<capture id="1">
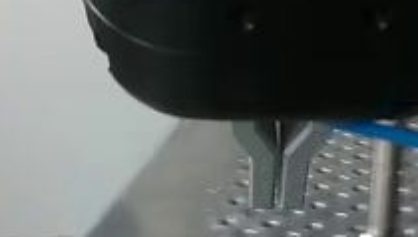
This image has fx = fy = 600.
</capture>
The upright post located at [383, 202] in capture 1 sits 242 mm from the camera.
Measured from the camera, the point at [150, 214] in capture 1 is 292 mm away.
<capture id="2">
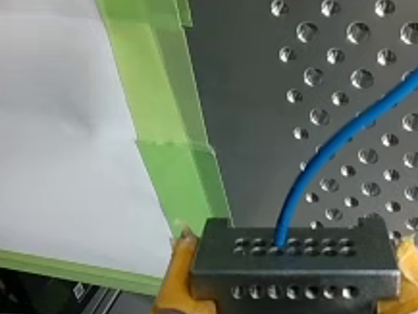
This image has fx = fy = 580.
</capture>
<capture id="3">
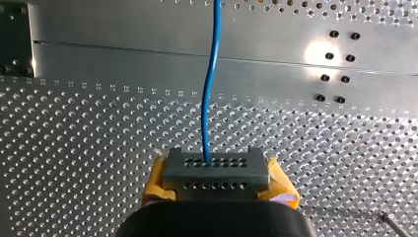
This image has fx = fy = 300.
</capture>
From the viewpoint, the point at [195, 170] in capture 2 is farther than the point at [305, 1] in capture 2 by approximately 90 mm.
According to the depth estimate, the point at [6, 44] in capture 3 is 412 mm from the camera.
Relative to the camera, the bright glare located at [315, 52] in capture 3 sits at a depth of 421 mm.
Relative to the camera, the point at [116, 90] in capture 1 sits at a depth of 1309 mm.
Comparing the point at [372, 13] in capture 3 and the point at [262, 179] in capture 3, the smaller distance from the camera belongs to the point at [262, 179] in capture 3.
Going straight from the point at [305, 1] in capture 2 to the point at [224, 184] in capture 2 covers 118 mm.
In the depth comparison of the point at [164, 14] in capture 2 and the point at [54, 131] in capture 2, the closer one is the point at [164, 14] in capture 2.
